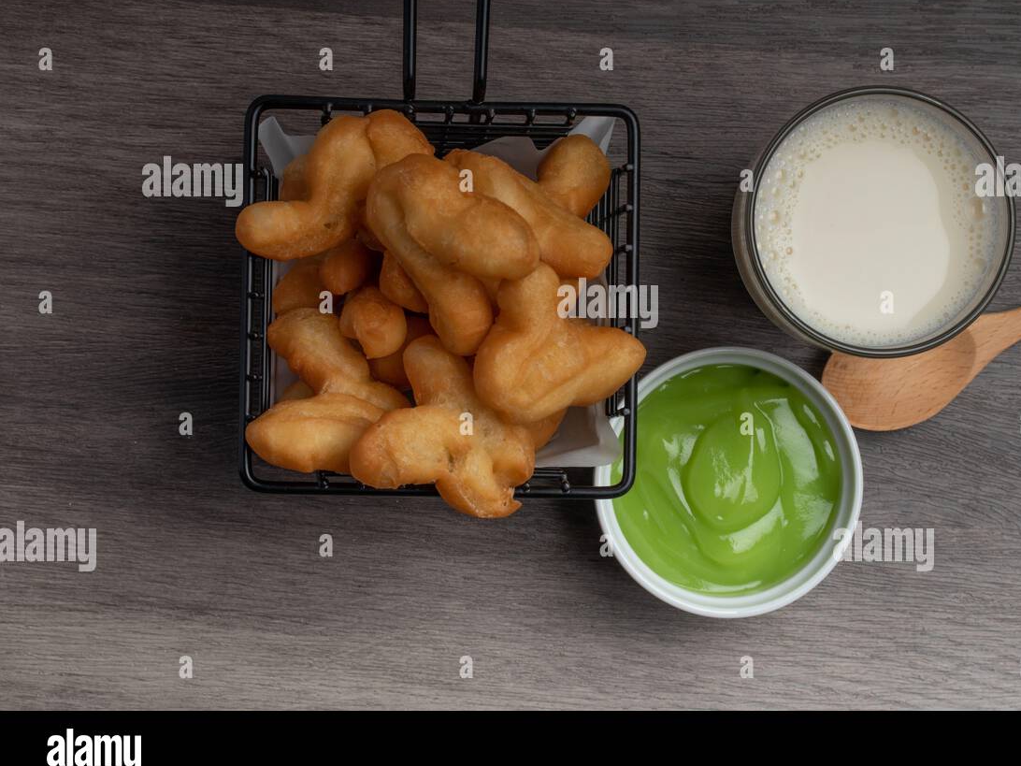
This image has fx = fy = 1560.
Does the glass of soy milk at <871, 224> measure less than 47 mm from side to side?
no
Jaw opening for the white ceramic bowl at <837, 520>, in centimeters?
8.9 cm
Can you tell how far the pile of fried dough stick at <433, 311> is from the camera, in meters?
0.442 m
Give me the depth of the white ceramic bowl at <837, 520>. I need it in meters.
0.526 m
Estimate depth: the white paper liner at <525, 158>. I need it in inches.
19.3 in
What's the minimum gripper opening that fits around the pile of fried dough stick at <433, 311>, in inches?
4.4 in
